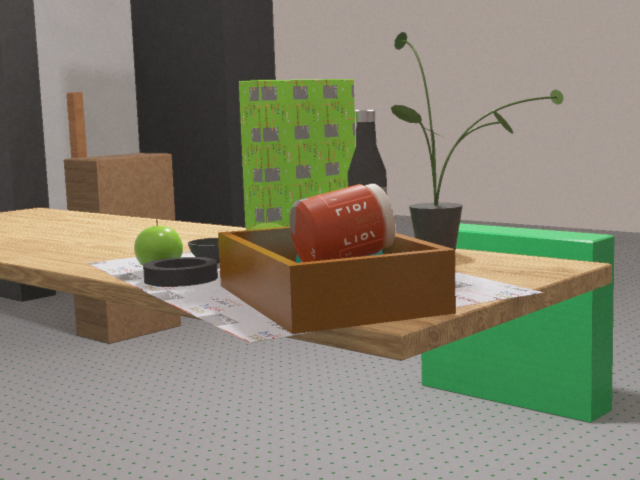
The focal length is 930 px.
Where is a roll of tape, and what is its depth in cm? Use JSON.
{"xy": [180, 275], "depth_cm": 128.7}
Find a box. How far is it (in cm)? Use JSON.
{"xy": [294, 143], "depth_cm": 149.0}
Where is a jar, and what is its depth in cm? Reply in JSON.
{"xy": [342, 224], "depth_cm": 109.9}
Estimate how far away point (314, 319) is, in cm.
101.2
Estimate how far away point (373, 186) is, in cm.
114.4
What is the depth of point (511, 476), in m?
2.124
